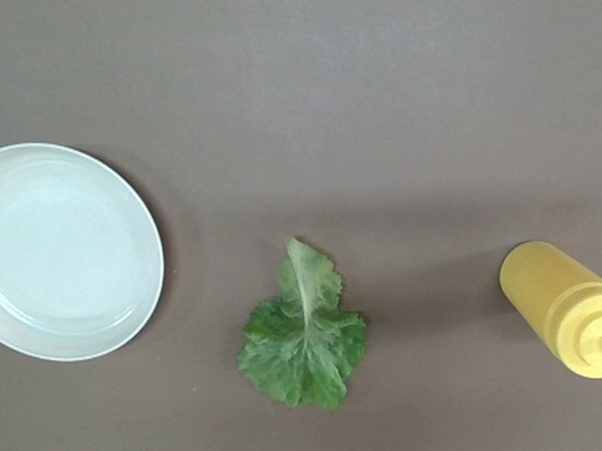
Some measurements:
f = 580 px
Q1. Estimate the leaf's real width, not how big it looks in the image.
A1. 11.0 centimetres

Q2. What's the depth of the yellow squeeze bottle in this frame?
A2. 37.5 centimetres

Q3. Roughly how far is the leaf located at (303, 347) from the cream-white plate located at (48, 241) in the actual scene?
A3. 25.3 centimetres

